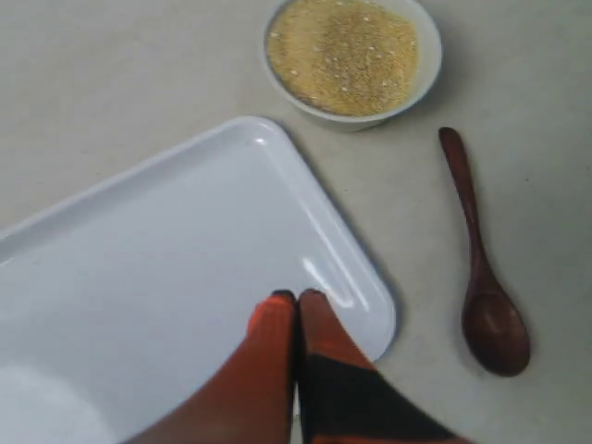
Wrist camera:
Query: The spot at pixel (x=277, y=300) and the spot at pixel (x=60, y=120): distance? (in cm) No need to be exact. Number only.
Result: 31
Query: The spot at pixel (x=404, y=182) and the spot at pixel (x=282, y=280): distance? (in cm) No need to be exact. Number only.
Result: 12
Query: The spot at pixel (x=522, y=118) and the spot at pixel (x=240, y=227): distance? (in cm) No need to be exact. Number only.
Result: 24
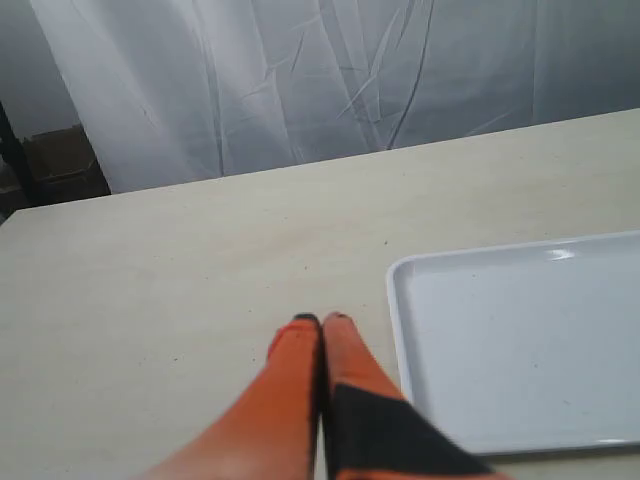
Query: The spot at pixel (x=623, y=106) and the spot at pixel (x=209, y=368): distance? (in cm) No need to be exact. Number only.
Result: 76
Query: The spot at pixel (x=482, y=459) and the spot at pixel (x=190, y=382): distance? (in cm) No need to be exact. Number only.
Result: 21
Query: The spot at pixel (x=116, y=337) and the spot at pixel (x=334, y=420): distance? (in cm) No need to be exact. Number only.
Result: 40
